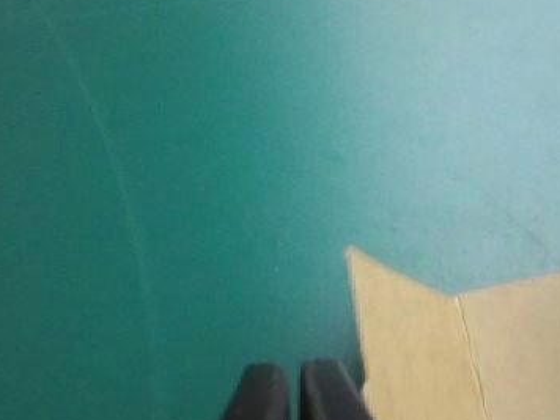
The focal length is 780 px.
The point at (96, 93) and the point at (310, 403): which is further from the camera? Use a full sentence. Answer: Given the point at (96, 93) and the point at (310, 403), the farther one from the lens is the point at (96, 93).
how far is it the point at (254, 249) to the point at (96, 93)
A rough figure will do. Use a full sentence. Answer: As the crow flies, the point at (254, 249) to the point at (96, 93) is 114 millimetres.
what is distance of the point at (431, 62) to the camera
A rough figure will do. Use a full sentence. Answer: From where the picture was taken, the point at (431, 62) is about 357 millimetres away.
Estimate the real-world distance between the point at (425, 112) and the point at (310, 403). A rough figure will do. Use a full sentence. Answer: Measured in 3D, the distance from the point at (425, 112) to the point at (310, 403) is 260 millimetres.
